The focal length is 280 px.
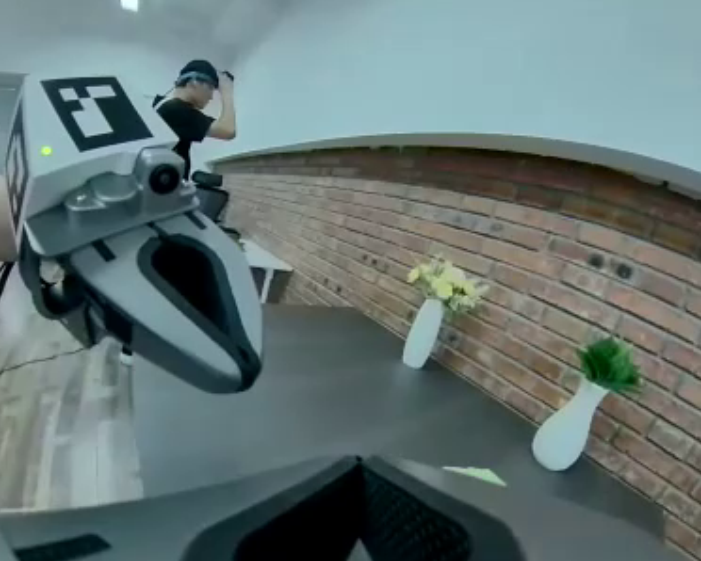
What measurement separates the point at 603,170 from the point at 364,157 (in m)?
0.98

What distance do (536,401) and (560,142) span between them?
2.185 feet

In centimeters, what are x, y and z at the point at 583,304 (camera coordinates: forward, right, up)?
(58.6, 58.3, -4.3)

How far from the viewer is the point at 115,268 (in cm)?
11.3

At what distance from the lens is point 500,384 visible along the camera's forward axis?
0.71 meters

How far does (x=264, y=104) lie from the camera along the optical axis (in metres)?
2.11

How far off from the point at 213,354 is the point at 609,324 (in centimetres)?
80.3

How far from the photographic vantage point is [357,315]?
1.13 metres

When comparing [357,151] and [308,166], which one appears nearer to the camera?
[357,151]

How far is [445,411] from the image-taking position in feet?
1.95

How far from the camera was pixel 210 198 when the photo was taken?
2902mm

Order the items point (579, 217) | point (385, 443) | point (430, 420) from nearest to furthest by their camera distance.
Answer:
point (385, 443) < point (430, 420) < point (579, 217)

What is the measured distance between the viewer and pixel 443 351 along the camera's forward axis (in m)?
0.88

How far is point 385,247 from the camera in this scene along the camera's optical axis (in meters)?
1.14

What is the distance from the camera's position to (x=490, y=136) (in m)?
0.71

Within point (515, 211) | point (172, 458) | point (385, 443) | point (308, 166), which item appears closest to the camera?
point (172, 458)

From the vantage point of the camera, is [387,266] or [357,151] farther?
[357,151]

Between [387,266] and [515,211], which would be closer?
[515,211]

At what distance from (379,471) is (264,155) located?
8.264 feet

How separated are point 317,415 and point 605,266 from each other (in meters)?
0.75

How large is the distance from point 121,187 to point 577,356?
0.85 m

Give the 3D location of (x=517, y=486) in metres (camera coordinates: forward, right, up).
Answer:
(0.381, 0.304, -0.365)

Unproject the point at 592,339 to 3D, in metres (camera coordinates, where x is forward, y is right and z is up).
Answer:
(0.554, 0.597, -0.129)
